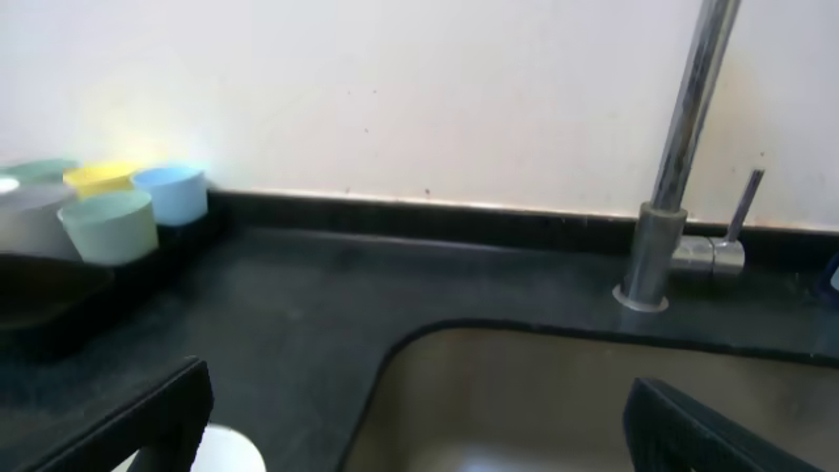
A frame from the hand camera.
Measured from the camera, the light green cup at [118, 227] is 392 millimetres away.
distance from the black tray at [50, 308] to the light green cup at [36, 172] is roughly 234 millimetres
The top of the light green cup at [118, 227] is 83 millimetres above the work surface.
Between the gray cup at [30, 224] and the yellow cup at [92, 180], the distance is 111 millimetres.
